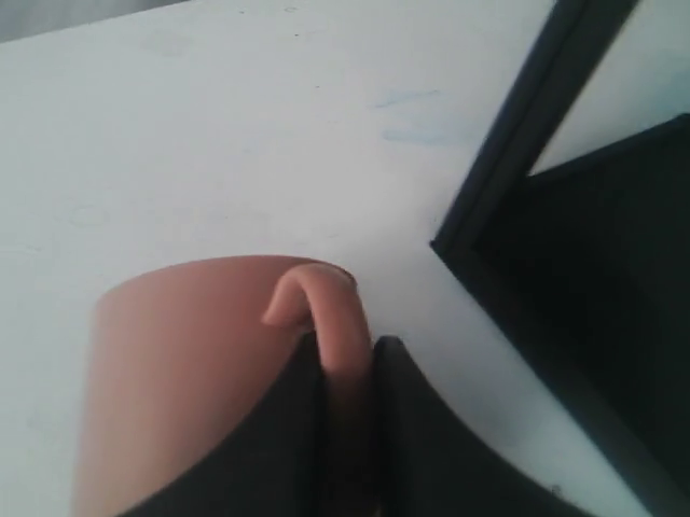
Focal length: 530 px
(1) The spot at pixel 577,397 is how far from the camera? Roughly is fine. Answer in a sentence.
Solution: It's about 0.22m away.
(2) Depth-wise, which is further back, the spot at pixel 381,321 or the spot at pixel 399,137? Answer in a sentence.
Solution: The spot at pixel 399,137 is the farther one.
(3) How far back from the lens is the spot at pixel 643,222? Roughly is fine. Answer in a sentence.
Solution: The depth is 0.28m.
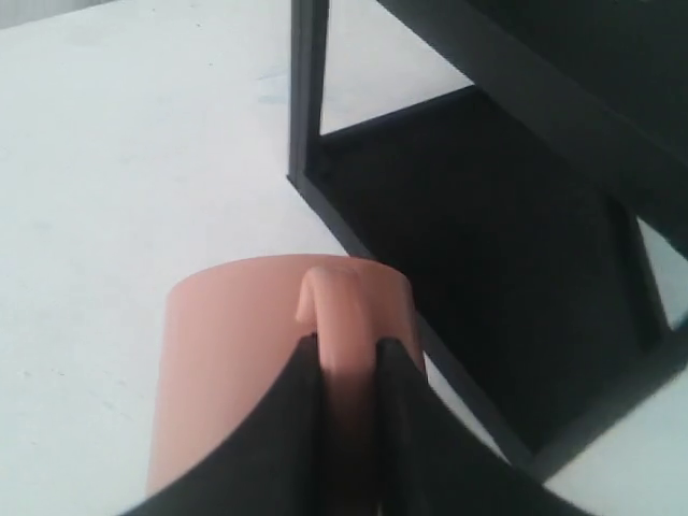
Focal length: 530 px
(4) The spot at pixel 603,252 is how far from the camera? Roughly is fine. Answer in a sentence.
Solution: It's about 0.34m away.
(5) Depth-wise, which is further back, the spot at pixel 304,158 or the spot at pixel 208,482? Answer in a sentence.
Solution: The spot at pixel 304,158 is the farther one.
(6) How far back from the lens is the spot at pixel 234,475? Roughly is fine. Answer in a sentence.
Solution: The depth is 0.07m.
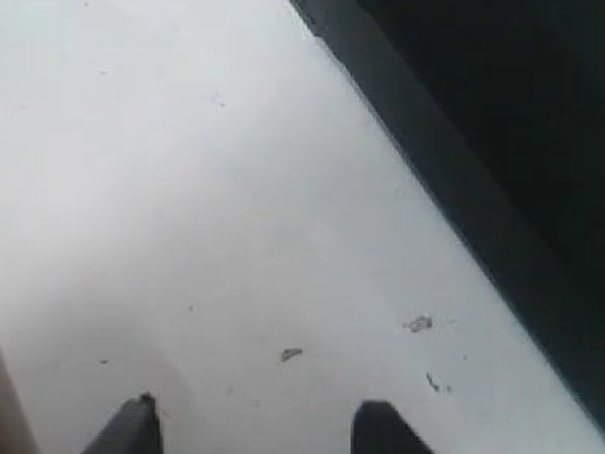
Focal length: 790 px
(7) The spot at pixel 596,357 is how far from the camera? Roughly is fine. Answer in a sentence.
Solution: It's about 0.21m away.
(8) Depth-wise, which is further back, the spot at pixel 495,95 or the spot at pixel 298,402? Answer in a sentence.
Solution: The spot at pixel 495,95 is the farther one.
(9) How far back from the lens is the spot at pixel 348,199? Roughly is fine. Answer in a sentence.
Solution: The depth is 0.23m.
